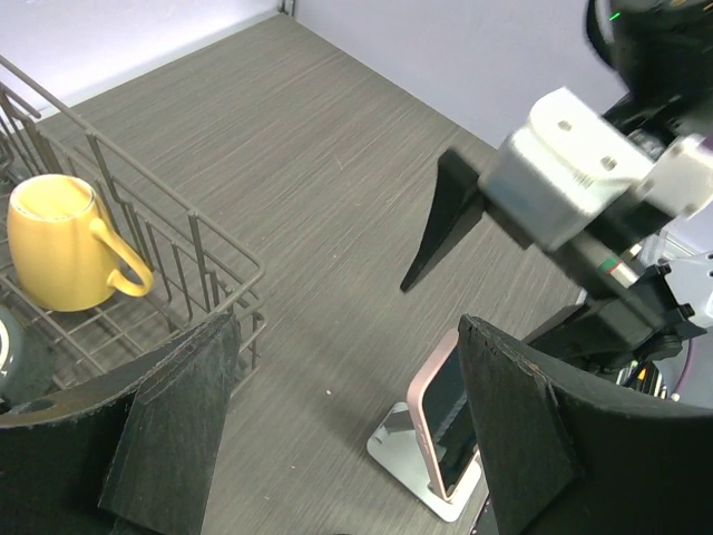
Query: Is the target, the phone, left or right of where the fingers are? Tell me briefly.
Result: For alignment with the phone, the direction of travel is right.
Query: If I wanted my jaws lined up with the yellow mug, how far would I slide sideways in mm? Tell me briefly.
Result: The lateral offset of the yellow mug from the gripper fingertips is 225 millimeters left.
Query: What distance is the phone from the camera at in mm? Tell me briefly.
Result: The phone sits 308 millimeters from the camera.
